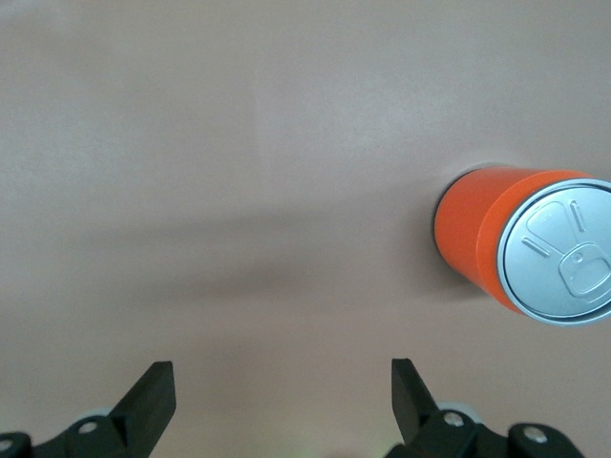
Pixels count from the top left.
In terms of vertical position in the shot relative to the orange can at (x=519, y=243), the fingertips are further down.
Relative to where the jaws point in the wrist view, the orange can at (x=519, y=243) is 0.018 meters up.
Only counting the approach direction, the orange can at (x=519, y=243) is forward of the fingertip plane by 0.236 meters.
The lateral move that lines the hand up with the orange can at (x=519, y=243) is 0.243 meters to the right.
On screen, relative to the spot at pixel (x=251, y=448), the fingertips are higher.
